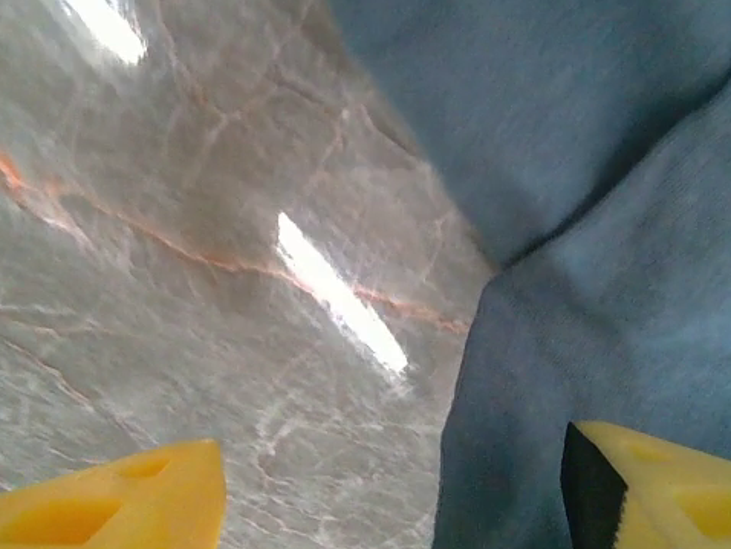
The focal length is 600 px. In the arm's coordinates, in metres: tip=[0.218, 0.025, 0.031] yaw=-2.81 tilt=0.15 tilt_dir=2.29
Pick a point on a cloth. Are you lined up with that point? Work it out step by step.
Cloth: at (627, 54)
Going straight down, the gripper lands at: (384, 343)
Gap right in the picture ≈ 0.035 m
Gap up in the picture ≈ 0.055 m
Picture right, in the arm's axes = (cos(yaw), sin(yaw)) = (cos(-2.81), sin(-2.81)) = (-0.946, -0.326)
Picture up, in the arm's axes = (-sin(yaw), cos(yaw)) = (0.326, -0.946)
Move = gap right × picture right + gap up × picture up = 0.035 × (-0.946, -0.326) + 0.055 × (0.326, -0.946) = (-0.015, -0.063) m
New position = tip + move = (0.218, 0.025) + (-0.015, -0.063) = (0.203, -0.038) m
Distance to move = √((-0.015)² + (-0.063)²) = 0.065 m
Lined up (within 0.02 m)? 0.065 ≥ 0.02, so no
